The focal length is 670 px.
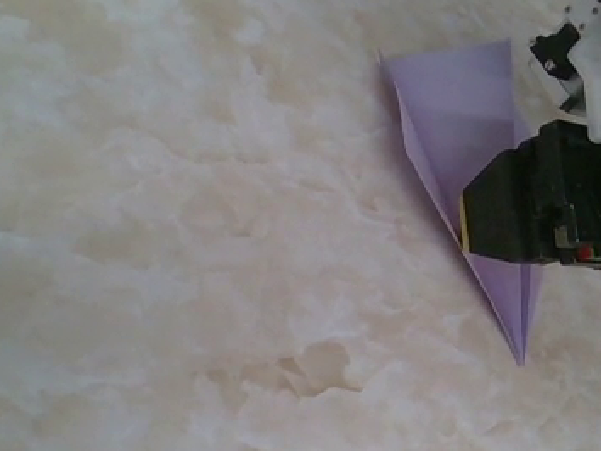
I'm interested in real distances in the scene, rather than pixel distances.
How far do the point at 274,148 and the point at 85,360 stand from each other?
159mm

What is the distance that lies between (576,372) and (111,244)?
0.29 m

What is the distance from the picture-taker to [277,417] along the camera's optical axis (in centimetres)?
29.6

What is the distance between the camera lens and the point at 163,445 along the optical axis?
0.875 feet

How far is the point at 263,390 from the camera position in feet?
0.98

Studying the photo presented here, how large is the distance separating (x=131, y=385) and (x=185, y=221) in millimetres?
86

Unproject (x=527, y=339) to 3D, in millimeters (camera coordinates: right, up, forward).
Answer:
(136, -69, 392)

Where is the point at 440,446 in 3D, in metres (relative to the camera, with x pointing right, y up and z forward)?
(0.072, -0.113, 0.330)

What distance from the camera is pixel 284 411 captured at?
299 millimetres

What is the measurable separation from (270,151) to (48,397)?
0.18 m

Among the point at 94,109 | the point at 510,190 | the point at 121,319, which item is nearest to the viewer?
the point at 121,319

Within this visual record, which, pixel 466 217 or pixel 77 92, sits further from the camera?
pixel 466 217

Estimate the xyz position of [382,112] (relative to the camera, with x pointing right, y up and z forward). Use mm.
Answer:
(52, 70, 429)

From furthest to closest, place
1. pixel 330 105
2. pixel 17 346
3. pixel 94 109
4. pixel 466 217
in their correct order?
pixel 330 105 → pixel 466 217 → pixel 94 109 → pixel 17 346

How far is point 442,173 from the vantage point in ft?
1.39

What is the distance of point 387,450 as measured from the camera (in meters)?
0.32

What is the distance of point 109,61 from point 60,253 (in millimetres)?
112

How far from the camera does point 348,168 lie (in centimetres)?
39.2

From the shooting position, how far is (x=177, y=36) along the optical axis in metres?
0.38

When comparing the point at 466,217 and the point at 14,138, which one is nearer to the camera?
the point at 14,138

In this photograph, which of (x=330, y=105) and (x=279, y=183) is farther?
(x=330, y=105)

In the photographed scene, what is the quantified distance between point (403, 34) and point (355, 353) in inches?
9.77

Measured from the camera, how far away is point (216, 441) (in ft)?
0.91
